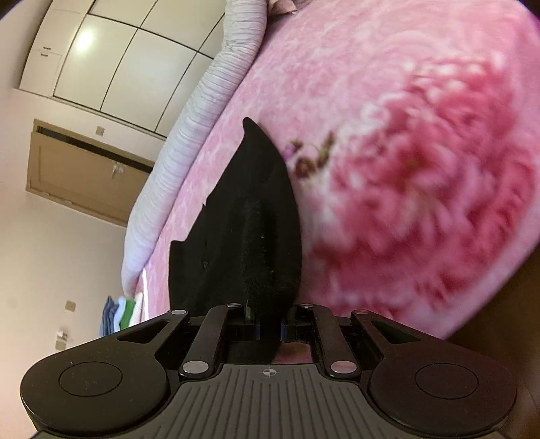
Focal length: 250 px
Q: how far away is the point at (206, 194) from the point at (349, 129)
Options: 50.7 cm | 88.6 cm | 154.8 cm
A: 50.7 cm
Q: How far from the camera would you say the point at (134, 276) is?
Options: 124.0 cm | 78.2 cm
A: 124.0 cm
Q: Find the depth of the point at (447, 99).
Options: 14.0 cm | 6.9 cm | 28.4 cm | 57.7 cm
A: 14.0 cm
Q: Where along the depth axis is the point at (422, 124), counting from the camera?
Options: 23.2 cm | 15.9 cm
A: 15.9 cm
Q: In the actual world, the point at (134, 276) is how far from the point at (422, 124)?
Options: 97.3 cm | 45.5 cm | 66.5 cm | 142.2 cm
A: 142.2 cm
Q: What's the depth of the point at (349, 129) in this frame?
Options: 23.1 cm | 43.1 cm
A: 23.1 cm
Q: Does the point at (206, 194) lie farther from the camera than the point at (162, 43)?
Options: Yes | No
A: No
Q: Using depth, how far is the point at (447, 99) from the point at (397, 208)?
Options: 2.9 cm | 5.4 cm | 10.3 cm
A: 10.3 cm
